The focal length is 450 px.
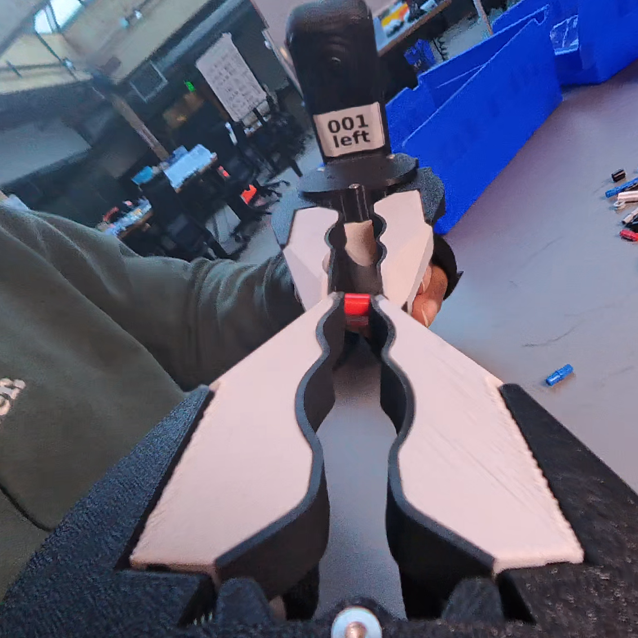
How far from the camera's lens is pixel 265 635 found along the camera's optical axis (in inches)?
1.99

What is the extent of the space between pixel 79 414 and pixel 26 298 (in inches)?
3.85

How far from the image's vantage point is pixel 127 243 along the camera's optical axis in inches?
145.92

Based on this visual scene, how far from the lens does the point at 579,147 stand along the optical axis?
1.404 feet

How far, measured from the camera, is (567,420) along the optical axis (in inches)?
8.42

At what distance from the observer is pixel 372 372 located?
35.6 cm

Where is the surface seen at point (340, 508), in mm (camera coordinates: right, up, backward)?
(15, -114, -266)

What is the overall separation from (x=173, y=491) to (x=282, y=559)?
0.068 ft

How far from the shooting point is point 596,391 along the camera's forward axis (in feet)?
0.707

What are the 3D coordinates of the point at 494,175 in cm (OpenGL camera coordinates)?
(19.7, 15.7, -49.3)

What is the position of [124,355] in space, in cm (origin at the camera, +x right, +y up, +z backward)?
(-14.8, -3.0, -37.0)

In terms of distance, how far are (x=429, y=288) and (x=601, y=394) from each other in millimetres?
105

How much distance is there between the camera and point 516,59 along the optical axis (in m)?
0.484

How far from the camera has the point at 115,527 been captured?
0.069 metres

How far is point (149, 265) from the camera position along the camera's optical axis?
0.456 m

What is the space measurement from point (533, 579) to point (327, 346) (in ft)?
0.221
